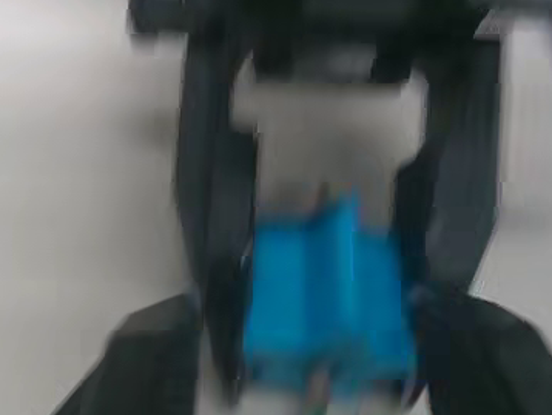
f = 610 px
[INFO] measured depth of pixel column 221, row 79: 12 cm
[INFO] measured depth of pixel column 446, row 93: 12 cm
[INFO] measured depth of pixel column 424, row 118: 13 cm
[INFO] measured depth of pixel column 460, row 96: 12 cm
[INFO] measured depth of pixel column 432, row 30: 12 cm
[INFO] measured depth of pixel column 312, row 300: 11 cm
[INFO] depth of pixel column 295, row 26: 13 cm
